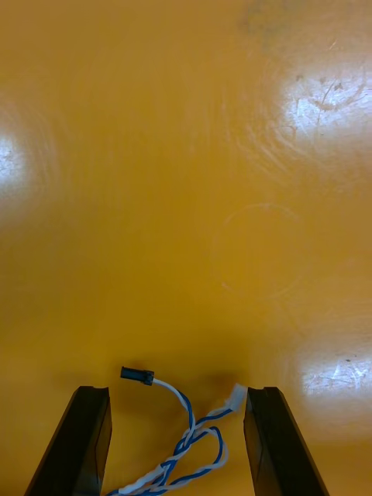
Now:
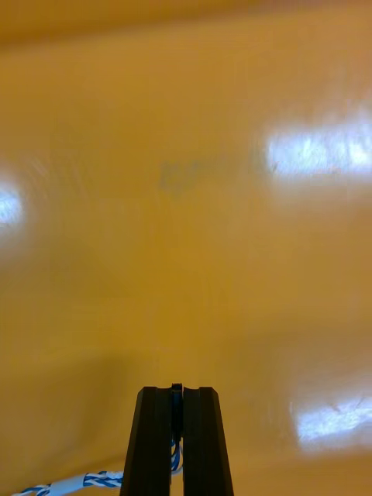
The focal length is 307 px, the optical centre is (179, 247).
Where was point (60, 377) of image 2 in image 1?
[89, 327]
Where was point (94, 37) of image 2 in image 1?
out of view
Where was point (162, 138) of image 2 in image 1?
out of view
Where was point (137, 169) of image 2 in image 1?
[205, 5]
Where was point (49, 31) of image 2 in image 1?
out of view
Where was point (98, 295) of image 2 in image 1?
[141, 211]
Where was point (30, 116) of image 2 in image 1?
out of view
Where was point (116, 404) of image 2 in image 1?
[165, 362]
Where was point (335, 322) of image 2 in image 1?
out of view
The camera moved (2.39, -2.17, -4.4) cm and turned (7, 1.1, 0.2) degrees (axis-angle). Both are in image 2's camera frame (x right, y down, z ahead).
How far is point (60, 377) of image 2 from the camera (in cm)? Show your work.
In image 1: (89, 327)
Lens distortion: small
With the camera's turn undone = (89, 327) rotated by (-7, -1.1, -0.2) degrees = (79, 370)
Parallax in x = 79 - 60 = 19 px
Pixels from centre = 79 - 179 = -100 px
Depth = (focal length * move right - pixels from centre * move ahead) / parallax = (307 * 2.39 - (-100) * (-4.4)) / 19 = (733.73 - 440) / 19 = 293.73 / 19 = 15.5 cm
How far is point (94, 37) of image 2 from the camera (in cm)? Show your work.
In image 1: out of view, so can't triangulate
Estimated depth: about 12.8 cm
